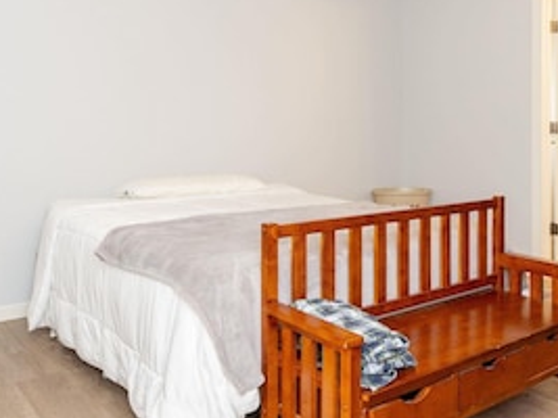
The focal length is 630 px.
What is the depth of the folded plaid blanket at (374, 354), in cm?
180.9
